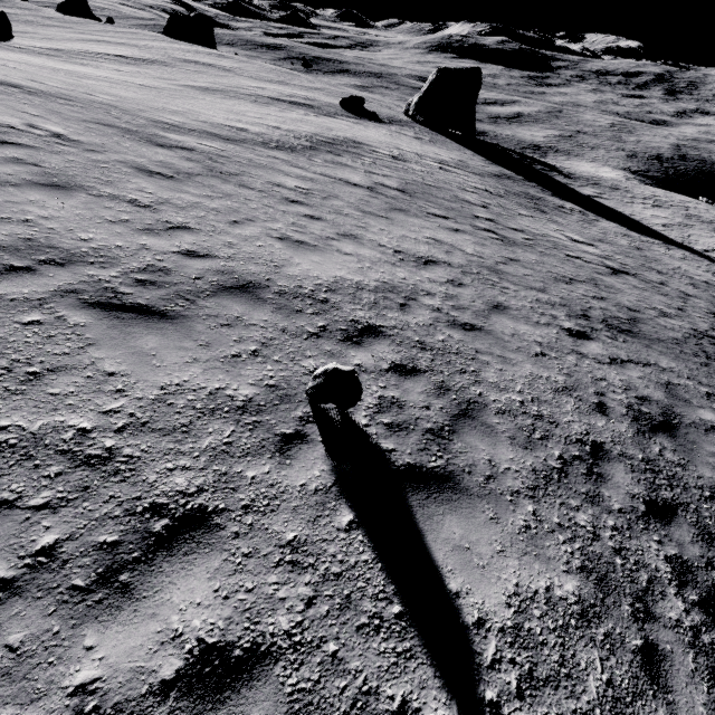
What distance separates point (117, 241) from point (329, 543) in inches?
226

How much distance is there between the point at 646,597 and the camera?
4.02m

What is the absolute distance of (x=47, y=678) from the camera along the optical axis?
2166mm

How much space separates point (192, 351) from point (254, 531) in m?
2.43

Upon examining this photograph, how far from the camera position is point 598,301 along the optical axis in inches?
439

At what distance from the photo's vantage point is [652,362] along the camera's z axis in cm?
891

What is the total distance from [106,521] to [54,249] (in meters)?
4.32

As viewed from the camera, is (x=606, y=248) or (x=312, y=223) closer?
(x=312, y=223)

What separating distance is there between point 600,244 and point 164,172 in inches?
772

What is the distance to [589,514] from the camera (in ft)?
15.5

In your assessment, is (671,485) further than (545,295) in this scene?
No

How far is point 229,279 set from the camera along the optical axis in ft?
19.8

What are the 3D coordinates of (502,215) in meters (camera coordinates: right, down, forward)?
(6.71, -6.61, 16.58)

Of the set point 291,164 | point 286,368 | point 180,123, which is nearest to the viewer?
point 286,368

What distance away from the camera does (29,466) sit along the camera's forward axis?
2.95 meters

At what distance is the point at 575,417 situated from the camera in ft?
20.3

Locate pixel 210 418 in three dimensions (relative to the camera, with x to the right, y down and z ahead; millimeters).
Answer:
(-1602, 664, 3898)

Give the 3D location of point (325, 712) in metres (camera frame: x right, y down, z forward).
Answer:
(-0.22, 2.43, 2.45)

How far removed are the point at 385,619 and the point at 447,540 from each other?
106 centimetres

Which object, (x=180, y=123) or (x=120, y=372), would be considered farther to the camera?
(x=180, y=123)

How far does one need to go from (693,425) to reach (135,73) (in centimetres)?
4173

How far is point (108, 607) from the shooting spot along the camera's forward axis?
8.19 ft

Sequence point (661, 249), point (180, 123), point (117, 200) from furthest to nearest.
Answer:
1. point (661, 249)
2. point (180, 123)
3. point (117, 200)
